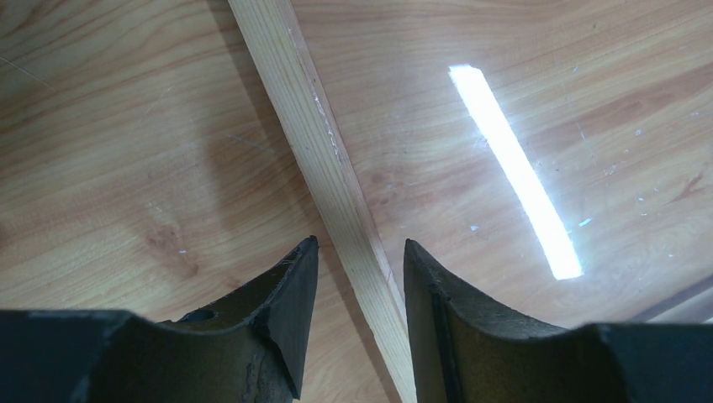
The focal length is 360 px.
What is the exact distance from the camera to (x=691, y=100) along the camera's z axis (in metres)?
0.195

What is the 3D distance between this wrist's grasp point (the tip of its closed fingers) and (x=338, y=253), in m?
0.017

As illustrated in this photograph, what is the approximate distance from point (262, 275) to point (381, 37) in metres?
0.104

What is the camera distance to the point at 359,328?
18.5 centimetres

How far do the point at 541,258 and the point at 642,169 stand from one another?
0.249 ft

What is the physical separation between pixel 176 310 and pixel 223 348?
129mm

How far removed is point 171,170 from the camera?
14.1 centimetres

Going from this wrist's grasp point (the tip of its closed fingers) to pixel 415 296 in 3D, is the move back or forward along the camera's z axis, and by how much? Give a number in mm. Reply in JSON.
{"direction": "back", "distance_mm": 34}

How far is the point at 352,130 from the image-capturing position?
0.154 m

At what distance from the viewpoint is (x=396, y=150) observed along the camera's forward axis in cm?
16.1

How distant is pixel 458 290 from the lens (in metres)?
0.093

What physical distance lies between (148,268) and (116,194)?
3.3cm

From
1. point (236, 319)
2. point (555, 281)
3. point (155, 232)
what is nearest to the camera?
point (236, 319)

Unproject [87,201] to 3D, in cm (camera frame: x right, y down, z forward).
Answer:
(-10.5, -0.1, 13.7)

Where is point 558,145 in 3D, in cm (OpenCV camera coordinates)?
(9.9, -3.0, 18.2)

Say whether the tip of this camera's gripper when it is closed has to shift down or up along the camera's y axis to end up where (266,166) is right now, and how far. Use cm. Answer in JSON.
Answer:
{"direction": "up", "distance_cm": 3.3}

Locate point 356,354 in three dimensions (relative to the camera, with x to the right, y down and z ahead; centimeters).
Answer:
(-0.3, 7.9, 19.0)

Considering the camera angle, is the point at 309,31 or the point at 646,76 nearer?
the point at 309,31

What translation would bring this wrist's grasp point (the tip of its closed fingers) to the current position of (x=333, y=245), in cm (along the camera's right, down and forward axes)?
(-1.2, 0.1, 1.8)

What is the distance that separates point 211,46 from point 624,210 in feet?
0.744

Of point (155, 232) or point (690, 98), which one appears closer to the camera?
point (155, 232)

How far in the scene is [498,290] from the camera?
0.201 metres

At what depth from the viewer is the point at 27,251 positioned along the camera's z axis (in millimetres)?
137

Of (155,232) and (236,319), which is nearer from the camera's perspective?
(236,319)

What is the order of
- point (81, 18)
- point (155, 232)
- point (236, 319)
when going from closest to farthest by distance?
1. point (236, 319)
2. point (81, 18)
3. point (155, 232)

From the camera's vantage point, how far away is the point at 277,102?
0.136m

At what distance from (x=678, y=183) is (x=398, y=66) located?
18.6 centimetres
